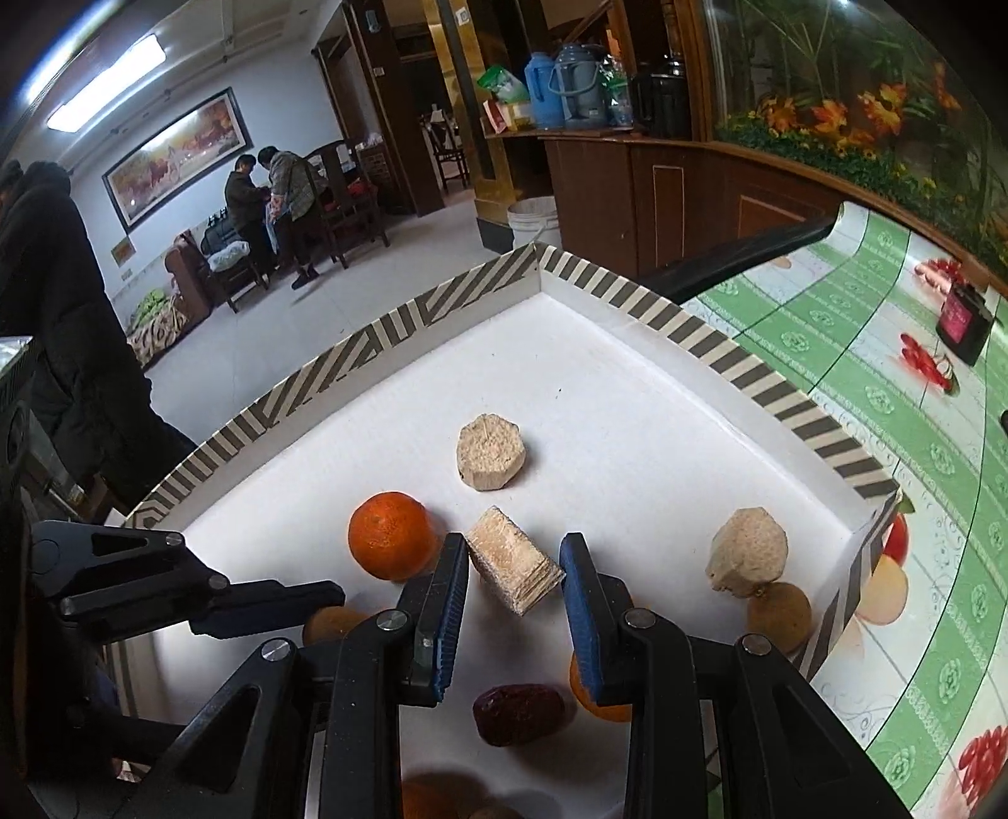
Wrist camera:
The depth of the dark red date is 9.4 cm.
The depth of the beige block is 10.5 cm.
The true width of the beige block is 1.8 cm.
